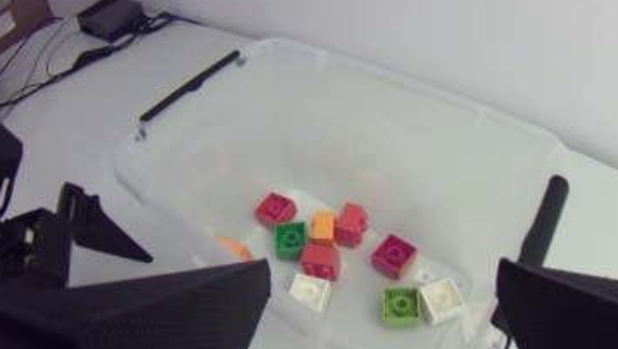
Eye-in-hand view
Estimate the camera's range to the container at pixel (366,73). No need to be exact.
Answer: around 30 centimetres
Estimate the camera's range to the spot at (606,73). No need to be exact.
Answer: around 35 centimetres
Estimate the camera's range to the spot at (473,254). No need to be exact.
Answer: around 33 centimetres
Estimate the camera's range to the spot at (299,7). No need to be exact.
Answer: around 61 centimetres
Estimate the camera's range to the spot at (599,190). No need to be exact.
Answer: around 38 centimetres
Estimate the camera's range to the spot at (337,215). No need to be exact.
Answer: around 42 centimetres
